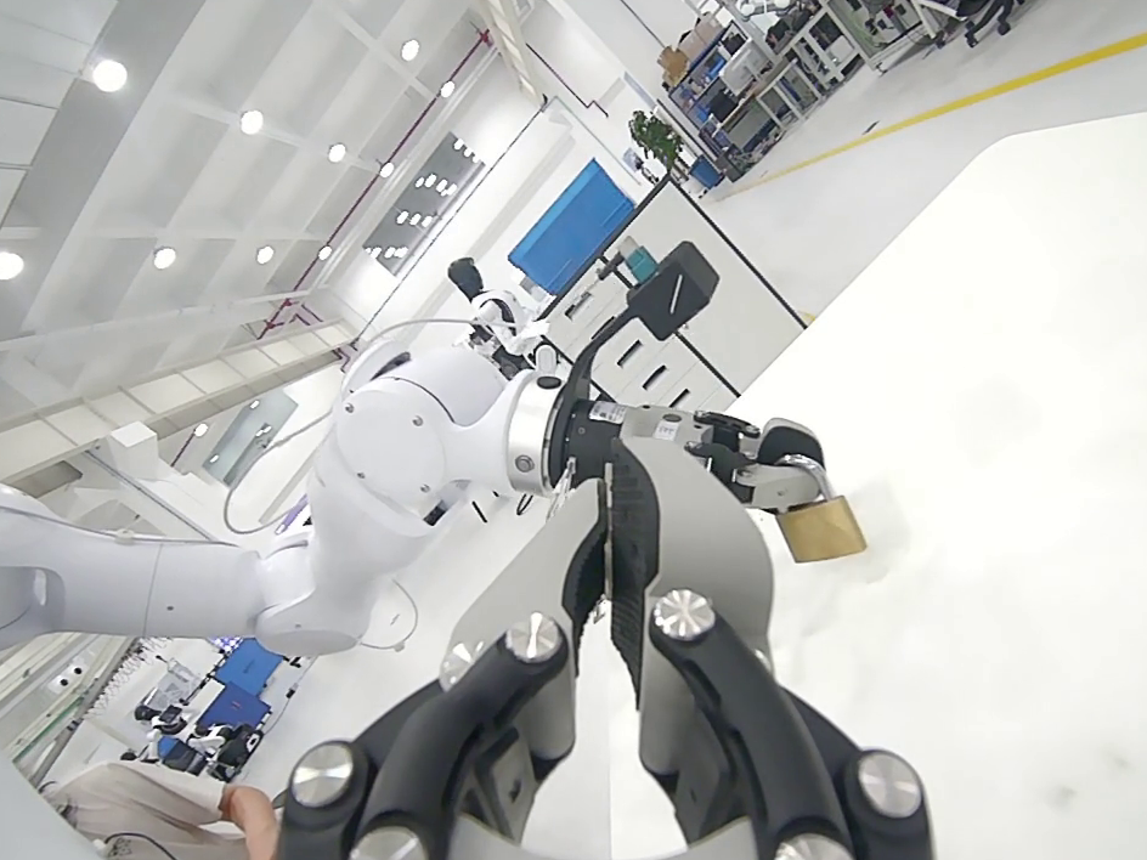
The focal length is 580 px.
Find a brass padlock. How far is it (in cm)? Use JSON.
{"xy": [821, 531], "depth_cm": 33.5}
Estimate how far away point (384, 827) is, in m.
0.062
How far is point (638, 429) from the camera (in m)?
0.342
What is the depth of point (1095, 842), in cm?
17.0
